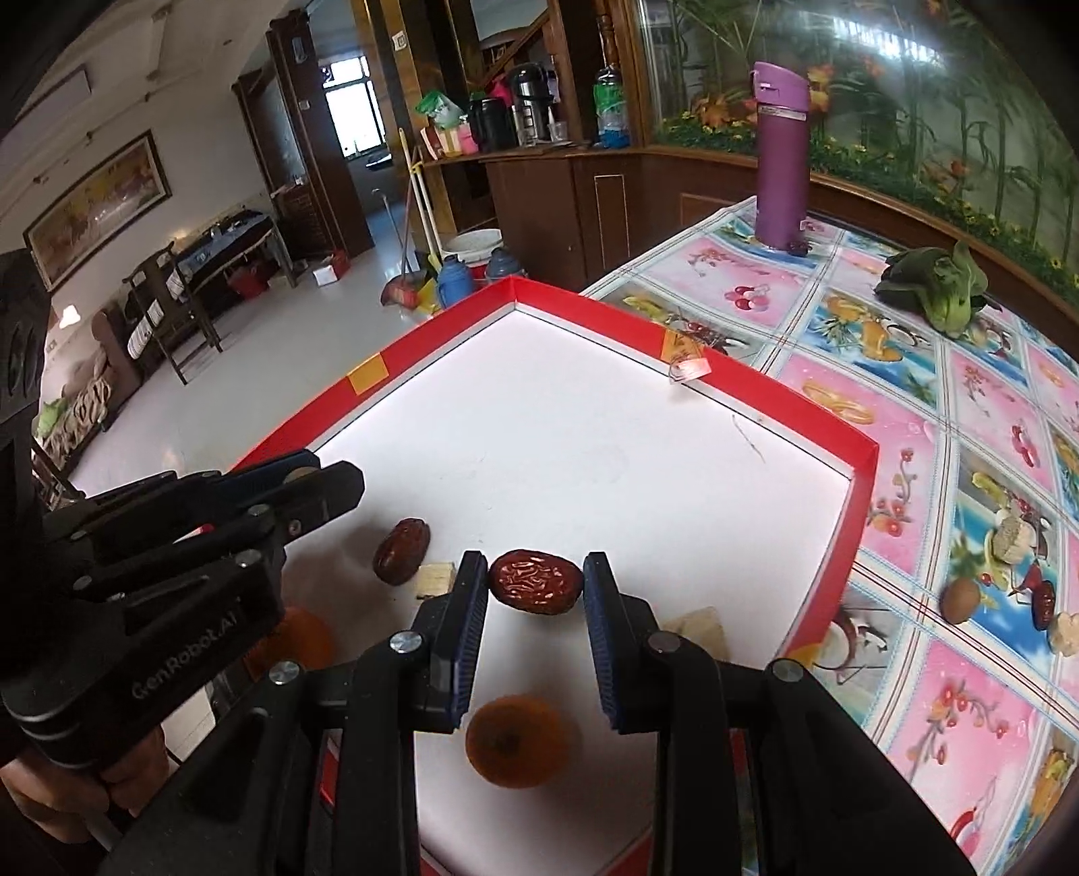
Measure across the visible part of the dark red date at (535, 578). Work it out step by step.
True size: about 1.8 cm
Edge pixels: (527, 611), (542, 553)
Size in pixels = sqrt((542 - 527)^2 + (611 - 553)^2) = 60 px
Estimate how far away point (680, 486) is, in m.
0.18
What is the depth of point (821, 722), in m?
0.05
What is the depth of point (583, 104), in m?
1.03
